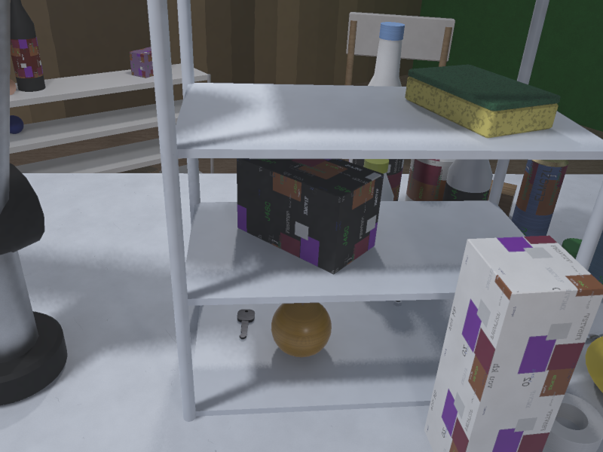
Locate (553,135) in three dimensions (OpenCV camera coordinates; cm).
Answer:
(20.5, -7.4, 44.5)

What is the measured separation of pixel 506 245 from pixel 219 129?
23.1 centimetres

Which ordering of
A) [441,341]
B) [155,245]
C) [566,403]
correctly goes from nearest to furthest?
1. [566,403]
2. [441,341]
3. [155,245]

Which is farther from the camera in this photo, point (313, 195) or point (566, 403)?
point (566, 403)

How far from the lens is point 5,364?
1.681 ft

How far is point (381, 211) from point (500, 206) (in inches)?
13.44

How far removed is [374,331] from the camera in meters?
0.622

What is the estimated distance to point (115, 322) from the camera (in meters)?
0.624

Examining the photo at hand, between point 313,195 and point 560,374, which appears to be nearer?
point 560,374

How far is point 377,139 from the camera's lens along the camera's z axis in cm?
41.7

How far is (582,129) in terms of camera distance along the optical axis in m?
0.460

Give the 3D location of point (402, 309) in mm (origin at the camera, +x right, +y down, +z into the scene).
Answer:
(121, 101, 658)

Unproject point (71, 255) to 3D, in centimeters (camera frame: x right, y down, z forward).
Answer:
(-31.0, 3.9, 74.1)

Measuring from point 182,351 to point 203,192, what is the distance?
19.30 inches

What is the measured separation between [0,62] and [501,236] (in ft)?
1.530

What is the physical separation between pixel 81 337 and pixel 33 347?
69 mm

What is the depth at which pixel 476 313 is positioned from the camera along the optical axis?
0.399m

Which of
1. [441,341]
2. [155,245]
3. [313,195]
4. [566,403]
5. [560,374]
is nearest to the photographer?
[560,374]

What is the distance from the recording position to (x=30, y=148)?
1.633m

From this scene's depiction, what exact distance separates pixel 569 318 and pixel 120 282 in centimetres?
52.1

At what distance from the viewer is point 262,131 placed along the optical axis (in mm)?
422

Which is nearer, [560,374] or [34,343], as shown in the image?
[560,374]

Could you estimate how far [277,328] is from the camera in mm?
558
